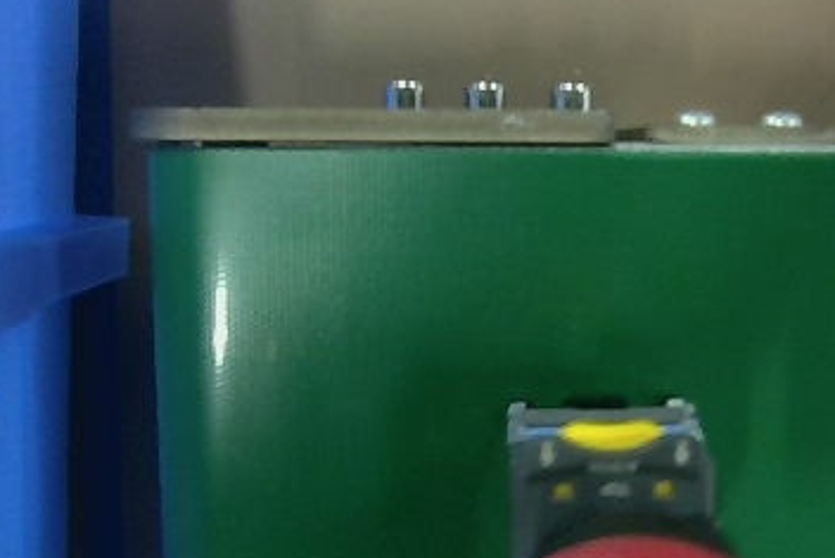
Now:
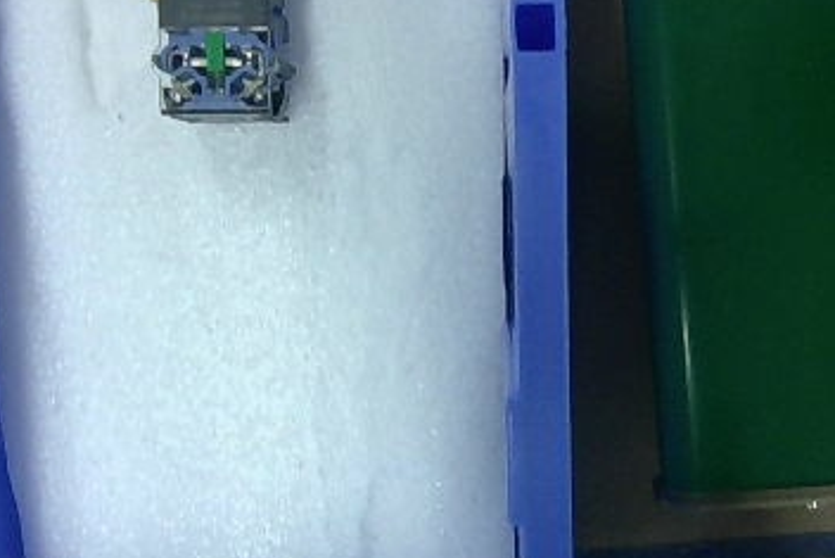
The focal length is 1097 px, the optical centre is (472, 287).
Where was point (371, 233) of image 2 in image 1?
out of view
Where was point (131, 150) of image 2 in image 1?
out of view
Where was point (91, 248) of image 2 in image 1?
out of view
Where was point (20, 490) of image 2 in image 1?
out of view
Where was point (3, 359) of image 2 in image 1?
out of view
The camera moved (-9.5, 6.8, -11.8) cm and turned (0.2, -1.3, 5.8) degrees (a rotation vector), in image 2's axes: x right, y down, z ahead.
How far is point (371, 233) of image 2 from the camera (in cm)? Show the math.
Same point in image 1: out of view, so can't triangulate
Depth ~ 35.1 cm
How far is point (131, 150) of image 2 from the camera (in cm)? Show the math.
Same point in image 1: out of view, so can't triangulate
Depth ~ 35.4 cm
